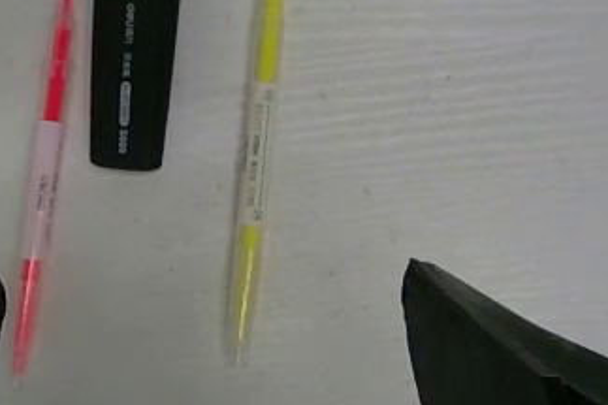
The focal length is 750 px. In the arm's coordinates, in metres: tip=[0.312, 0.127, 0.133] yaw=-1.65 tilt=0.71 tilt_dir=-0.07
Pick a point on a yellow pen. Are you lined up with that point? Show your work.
Yellow pen: pixel (268, 53)
Where the gripper would land if it went straight down: (215, 189)
Error right in the picture ≈ 0.018 m
Error up in the picture ≈ 0.047 m
Picture right, in the arm's axes = (cos(yaw), sin(yaw)) = (cos(-1.65), sin(-1.65)) = (-0.079, -0.997)
Picture up, in the arm's axes = (-sin(yaw), cos(yaw)) = (0.997, -0.079)
Move = error right × picture right + error up × picture up = 0.018 × (-0.079, -0.997) + 0.047 × (0.997, -0.079) = (0.045, -0.022) m
New position = tip + move = (0.312, 0.127) + (0.045, -0.022) = (0.357, 0.105) m
Length of the move = √(0.045² + (-0.022)²) = 0.050 m
Lined up (within 0.02 m)? 0.050 ≥ 0.02, so no
